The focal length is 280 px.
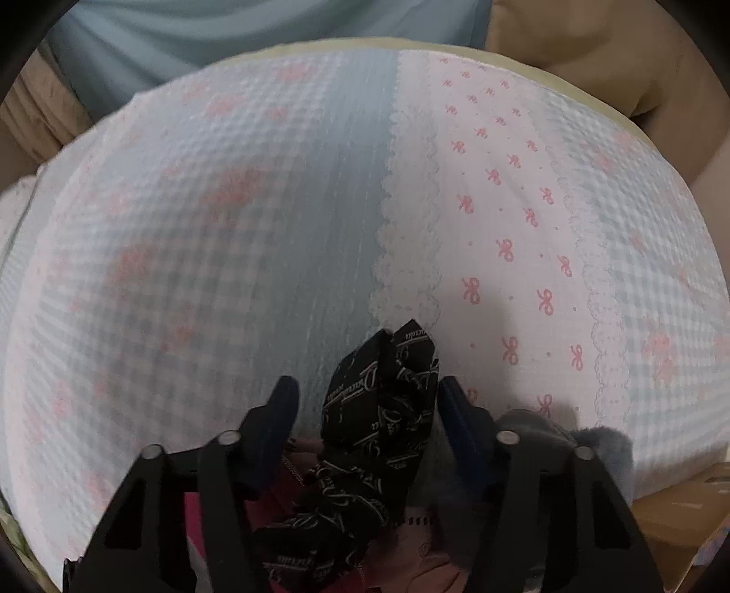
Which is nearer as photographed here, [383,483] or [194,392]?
[383,483]

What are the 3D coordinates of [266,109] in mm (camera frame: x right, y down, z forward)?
(-97, -197, 209)

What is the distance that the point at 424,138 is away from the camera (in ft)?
0.607

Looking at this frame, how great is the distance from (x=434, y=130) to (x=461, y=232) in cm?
10.4

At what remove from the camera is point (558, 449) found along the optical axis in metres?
0.064

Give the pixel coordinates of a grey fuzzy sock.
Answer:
[602,447]

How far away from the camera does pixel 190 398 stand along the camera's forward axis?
13.3cm

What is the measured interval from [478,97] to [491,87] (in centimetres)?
4.3

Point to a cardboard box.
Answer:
(685, 524)

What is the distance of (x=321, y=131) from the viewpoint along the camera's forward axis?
7.55 inches

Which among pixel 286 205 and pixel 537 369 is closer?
pixel 537 369

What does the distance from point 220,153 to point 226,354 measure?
177mm

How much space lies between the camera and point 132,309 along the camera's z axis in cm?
15.1

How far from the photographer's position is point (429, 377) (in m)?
0.111

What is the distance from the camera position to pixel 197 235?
166mm

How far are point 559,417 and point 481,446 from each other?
0.096 metres

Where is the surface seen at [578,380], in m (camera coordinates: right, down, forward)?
(0.127, 0.041, 0.128)

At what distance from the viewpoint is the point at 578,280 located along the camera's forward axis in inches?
5.75

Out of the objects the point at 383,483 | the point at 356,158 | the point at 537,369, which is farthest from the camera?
the point at 356,158
